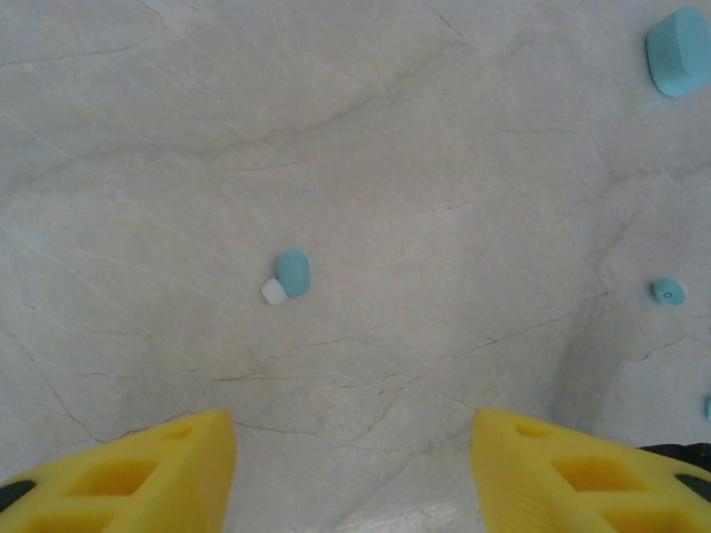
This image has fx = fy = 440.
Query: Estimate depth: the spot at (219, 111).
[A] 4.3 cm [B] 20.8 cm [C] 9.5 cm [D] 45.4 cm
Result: [B]
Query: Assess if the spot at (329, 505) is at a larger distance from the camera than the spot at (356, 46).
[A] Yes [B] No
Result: [B]
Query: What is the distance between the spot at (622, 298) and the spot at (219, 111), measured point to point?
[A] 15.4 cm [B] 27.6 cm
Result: [B]
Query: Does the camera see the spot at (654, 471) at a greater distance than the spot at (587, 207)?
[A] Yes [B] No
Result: [B]
